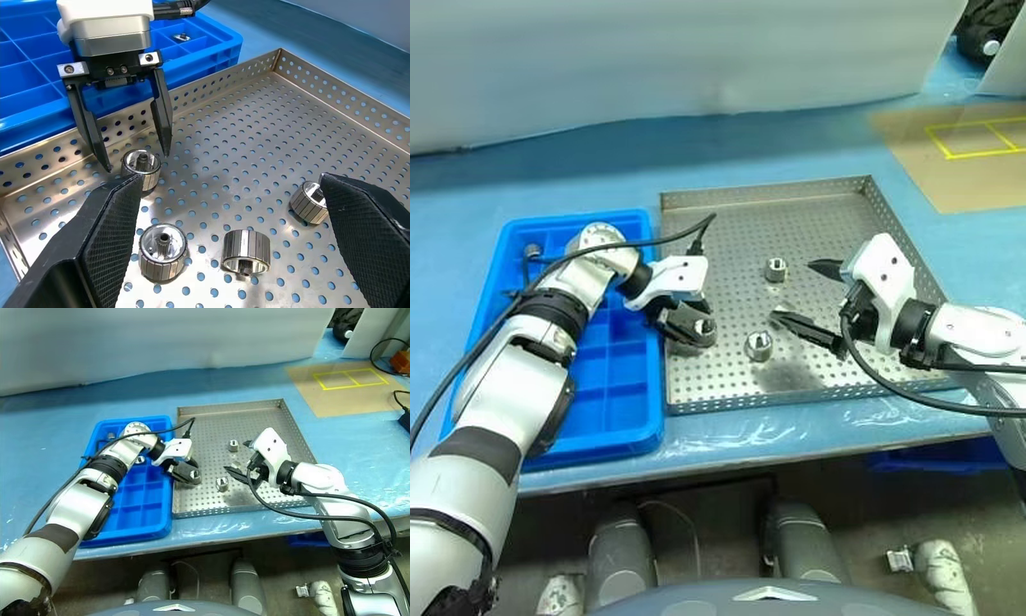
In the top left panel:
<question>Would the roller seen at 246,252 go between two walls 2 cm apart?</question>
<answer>No</answer>
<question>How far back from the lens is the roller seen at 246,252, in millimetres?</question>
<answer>176 mm.</answer>
